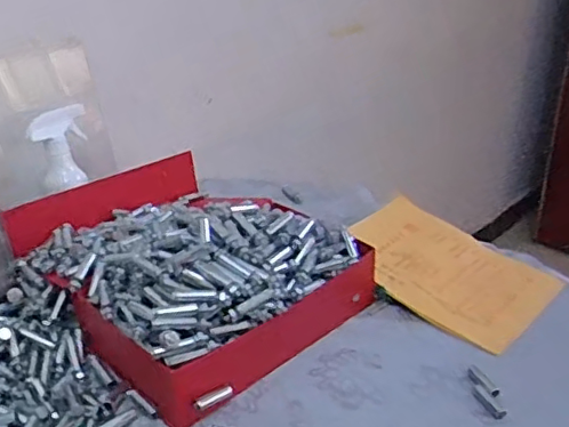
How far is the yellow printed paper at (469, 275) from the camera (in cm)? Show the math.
Edge pixels: (350, 226), (532, 323)
Physical span ≈ 26.8 cm
Span in pixels = √((532 − 350)² + (323 − 226)²) = 206 px
Focal length ≈ 650 px
Depth = focal length × physical span ÷ span in pixels = 650 × 26.8 ÷ 206 = 84.6 cm
